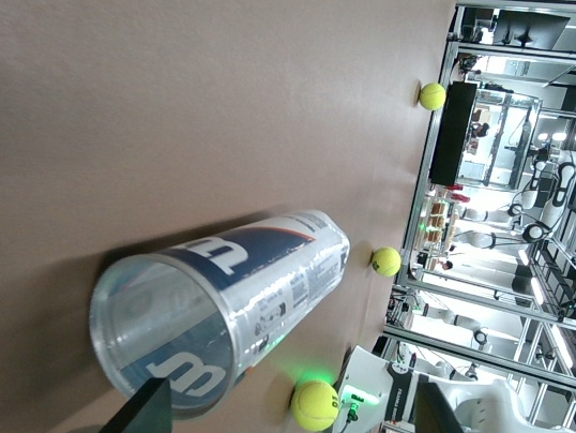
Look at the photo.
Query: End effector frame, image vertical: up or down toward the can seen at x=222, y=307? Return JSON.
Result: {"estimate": "up"}
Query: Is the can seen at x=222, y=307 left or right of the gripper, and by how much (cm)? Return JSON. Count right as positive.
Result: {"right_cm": -3.3}
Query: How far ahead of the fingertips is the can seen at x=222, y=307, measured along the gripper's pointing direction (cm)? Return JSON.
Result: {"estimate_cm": 2.2}
